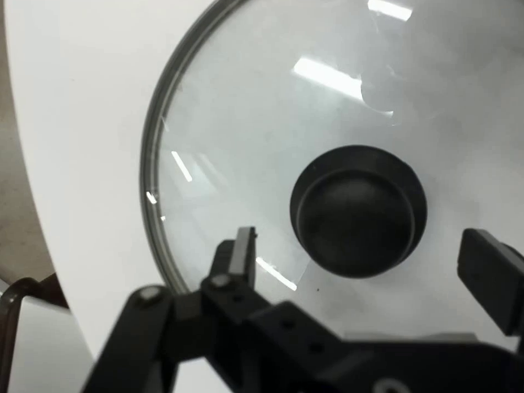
[request] Tell me how wide the knob is. Tell me briefly.
[reply] In reality, the knob is 57 mm wide.
